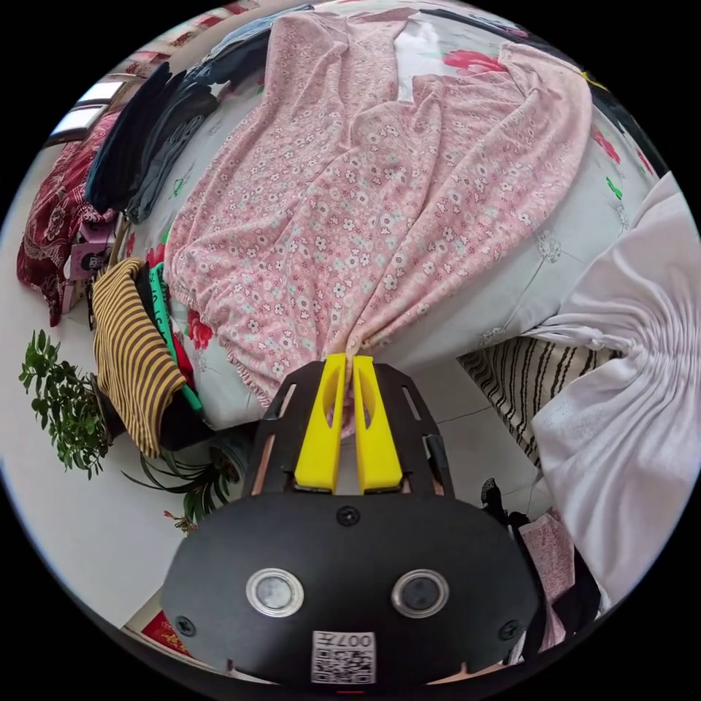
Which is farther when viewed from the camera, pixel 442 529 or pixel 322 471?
pixel 322 471

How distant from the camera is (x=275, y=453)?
0.067m

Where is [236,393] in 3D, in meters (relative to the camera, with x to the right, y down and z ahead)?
(-0.223, 0.071, 0.347)

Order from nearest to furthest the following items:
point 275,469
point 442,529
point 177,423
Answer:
point 442,529 → point 275,469 → point 177,423

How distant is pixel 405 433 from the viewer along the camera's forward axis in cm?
7.7

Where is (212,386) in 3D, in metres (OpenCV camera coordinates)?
(-0.292, 0.062, 0.364)

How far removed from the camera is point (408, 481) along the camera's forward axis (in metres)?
0.062

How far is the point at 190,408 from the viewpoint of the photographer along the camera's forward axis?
0.366 m

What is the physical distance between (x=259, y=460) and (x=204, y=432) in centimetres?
48.7

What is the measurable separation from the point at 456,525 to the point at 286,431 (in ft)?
0.221

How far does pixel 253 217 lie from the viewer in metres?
0.243

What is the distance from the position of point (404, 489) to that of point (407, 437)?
21mm

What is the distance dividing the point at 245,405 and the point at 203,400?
0.467ft

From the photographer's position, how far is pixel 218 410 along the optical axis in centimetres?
38.8

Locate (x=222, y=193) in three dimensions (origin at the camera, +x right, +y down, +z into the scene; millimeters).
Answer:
(-234, -287, 250)

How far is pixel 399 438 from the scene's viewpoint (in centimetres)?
7.5

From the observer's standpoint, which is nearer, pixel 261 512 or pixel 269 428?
pixel 261 512

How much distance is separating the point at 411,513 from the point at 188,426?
51.0cm

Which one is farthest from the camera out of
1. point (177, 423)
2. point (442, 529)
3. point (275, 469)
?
point (177, 423)

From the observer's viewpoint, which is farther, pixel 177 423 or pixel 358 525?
pixel 177 423

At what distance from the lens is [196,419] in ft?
1.238

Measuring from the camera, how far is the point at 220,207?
0.842 ft
